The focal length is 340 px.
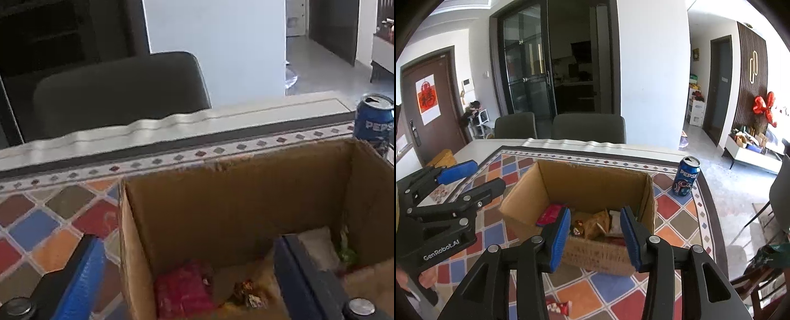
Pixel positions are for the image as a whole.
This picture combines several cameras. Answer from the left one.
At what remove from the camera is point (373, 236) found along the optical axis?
304 mm

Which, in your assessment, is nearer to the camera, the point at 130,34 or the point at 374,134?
the point at 374,134

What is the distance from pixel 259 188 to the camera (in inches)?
12.43

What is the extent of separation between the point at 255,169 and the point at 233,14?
1190mm

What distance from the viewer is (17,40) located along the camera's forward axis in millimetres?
2888

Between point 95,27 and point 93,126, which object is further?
point 95,27

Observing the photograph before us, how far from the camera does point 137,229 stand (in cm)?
31.6

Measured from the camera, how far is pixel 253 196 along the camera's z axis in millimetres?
320

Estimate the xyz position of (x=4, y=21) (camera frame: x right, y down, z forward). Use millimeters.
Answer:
(-1877, -1347, 2760)

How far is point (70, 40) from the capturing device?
9.760 feet

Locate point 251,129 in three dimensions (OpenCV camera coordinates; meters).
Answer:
(0.100, -0.056, 0.625)

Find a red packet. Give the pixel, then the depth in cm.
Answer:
(185, 295), 31.0 cm

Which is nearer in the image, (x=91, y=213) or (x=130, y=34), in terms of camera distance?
(x=91, y=213)

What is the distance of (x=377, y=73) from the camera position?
90.77 inches

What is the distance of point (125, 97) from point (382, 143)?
498 millimetres

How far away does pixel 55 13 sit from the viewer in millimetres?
2826

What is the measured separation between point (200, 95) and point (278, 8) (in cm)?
87.4

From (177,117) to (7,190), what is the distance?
1.169 feet
